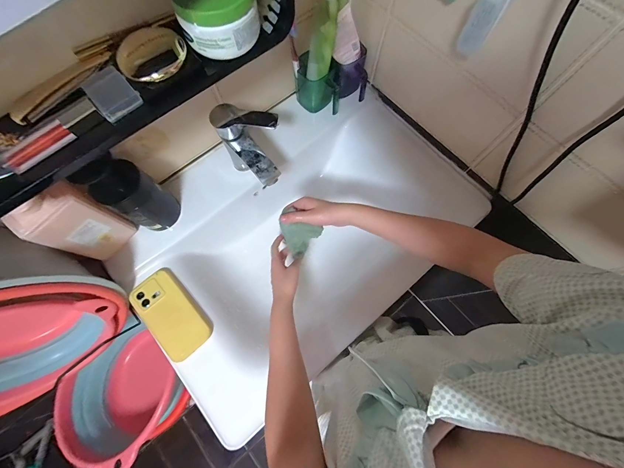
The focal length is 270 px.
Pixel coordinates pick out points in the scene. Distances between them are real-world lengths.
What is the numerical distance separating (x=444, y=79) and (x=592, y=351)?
489 millimetres

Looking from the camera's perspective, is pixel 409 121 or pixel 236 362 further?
pixel 409 121

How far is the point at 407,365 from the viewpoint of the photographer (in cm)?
30.7

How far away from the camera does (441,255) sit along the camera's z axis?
41.3 centimetres

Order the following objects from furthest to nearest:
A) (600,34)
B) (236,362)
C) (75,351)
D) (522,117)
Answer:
(75,351) → (236,362) → (522,117) → (600,34)

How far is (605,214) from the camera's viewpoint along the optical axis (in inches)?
17.14

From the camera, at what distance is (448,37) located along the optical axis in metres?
0.450

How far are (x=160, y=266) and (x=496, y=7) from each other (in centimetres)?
68.2

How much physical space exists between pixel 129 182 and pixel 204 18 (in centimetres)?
27.8

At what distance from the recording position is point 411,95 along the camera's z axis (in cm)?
58.8

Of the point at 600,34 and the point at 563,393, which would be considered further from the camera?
the point at 600,34

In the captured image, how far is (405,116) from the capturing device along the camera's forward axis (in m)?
0.638

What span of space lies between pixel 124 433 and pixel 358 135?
1.058 m

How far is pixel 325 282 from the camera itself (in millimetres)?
610

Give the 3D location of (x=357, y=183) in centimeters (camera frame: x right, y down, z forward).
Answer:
(11.8, -13.0, 71.0)

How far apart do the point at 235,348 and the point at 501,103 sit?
0.642m

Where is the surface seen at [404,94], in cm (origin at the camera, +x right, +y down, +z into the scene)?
(20.2, -30.6, 60.0)

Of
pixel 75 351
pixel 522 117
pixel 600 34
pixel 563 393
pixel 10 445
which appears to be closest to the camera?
pixel 563 393

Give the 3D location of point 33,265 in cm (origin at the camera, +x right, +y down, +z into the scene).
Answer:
(-44.7, 5.1, 43.8)

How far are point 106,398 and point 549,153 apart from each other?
1208 millimetres

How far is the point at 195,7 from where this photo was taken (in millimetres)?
300

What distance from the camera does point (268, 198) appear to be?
63.7 cm

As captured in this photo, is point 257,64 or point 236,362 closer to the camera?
point 236,362
